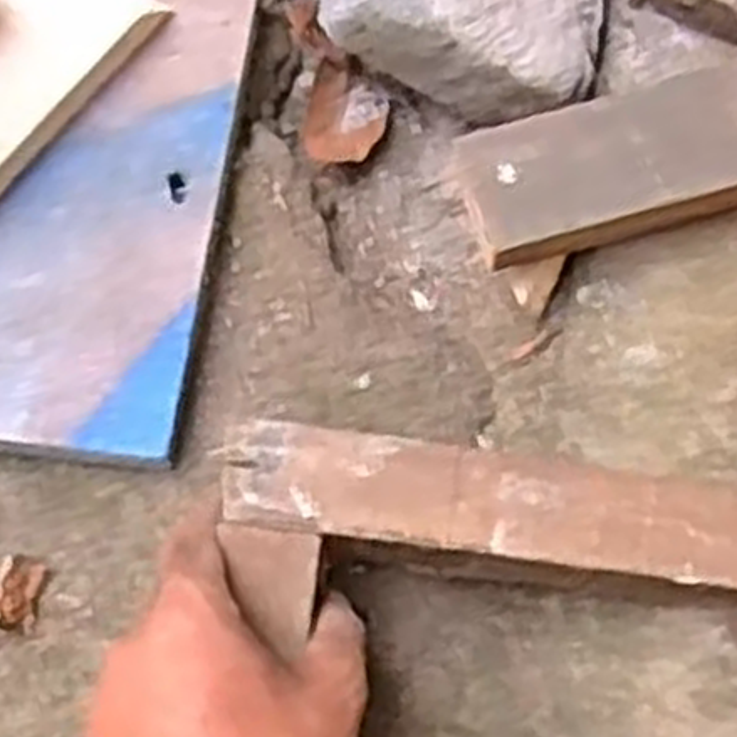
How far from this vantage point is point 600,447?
56.3 centimetres

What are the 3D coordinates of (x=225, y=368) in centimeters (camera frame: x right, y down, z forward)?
(-6.1, 0.0, 57.4)

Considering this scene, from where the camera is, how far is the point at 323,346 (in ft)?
1.894

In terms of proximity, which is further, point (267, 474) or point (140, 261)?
point (140, 261)

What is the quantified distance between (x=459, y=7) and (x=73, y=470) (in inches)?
10.19

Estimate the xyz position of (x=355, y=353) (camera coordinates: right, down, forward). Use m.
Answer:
(-0.006, -0.007, 0.579)

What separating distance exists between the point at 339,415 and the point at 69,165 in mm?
160

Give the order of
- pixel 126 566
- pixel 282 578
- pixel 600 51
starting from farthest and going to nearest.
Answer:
pixel 600 51 > pixel 126 566 > pixel 282 578

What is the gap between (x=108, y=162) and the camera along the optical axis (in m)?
0.580

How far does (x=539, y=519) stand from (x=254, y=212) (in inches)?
8.17

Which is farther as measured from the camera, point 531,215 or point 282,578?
point 531,215

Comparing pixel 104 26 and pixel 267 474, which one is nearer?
pixel 267 474

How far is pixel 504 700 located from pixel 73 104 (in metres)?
0.309

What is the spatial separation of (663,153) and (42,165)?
0.269m

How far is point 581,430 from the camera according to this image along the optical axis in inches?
22.30

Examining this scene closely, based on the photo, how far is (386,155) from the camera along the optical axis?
64.7 centimetres

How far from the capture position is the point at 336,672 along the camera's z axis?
0.448 meters

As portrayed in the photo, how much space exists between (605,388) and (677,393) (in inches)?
1.22

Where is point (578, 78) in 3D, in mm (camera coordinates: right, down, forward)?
(97, -133, 595)

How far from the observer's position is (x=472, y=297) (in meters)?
0.609

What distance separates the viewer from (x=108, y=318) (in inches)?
22.27

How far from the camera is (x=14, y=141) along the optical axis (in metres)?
0.563

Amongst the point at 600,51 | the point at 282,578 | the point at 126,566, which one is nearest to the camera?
the point at 282,578
